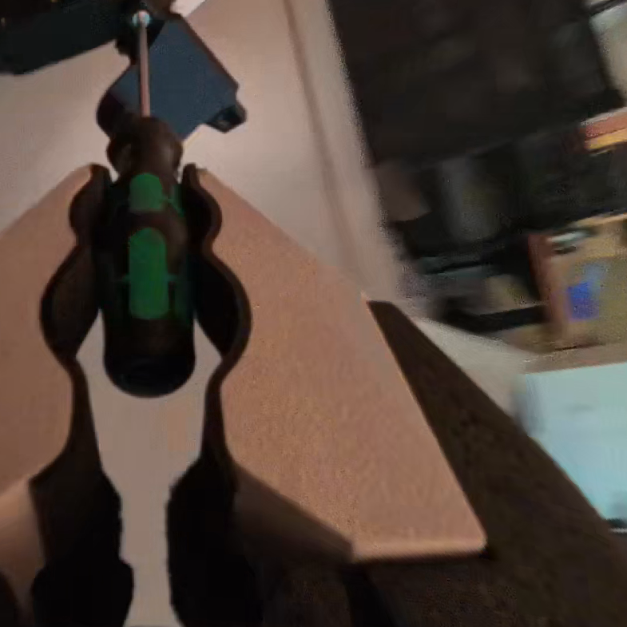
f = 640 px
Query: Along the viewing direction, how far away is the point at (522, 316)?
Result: about 2803 mm
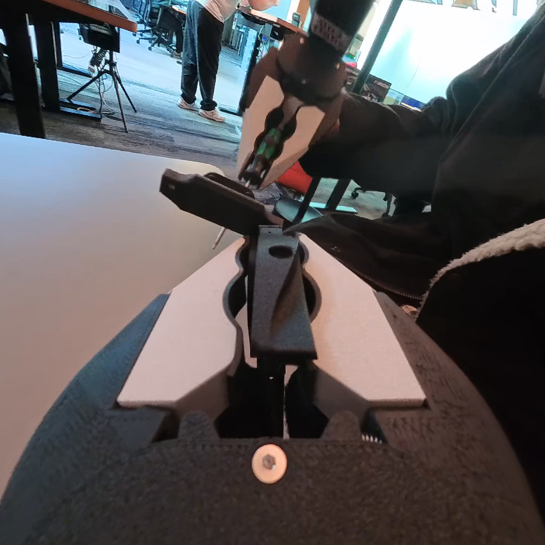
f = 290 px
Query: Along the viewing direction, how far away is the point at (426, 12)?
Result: about 3309 mm
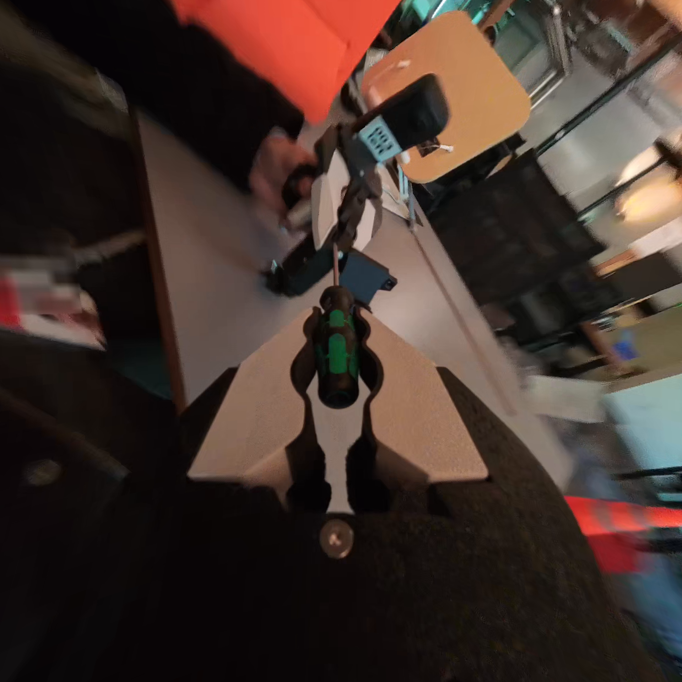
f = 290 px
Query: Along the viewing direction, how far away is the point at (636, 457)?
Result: about 4543 mm
